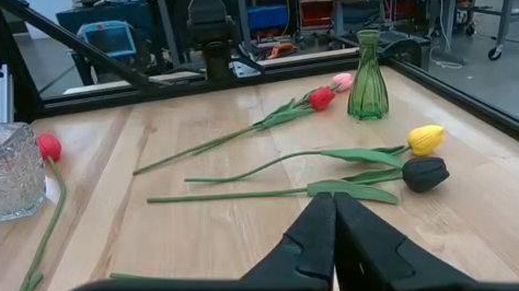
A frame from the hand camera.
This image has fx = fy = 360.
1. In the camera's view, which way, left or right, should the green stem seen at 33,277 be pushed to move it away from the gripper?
Left
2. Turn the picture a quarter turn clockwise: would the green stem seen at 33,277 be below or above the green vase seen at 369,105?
Above
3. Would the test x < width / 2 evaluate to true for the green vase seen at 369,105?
No
